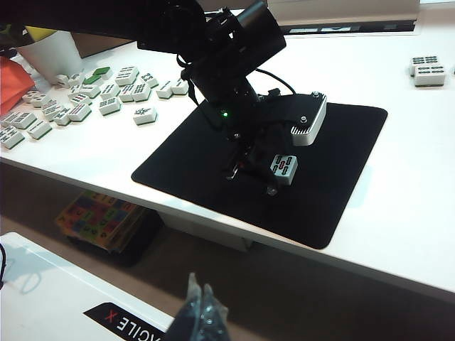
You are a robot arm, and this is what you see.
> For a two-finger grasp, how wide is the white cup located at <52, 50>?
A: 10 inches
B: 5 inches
B
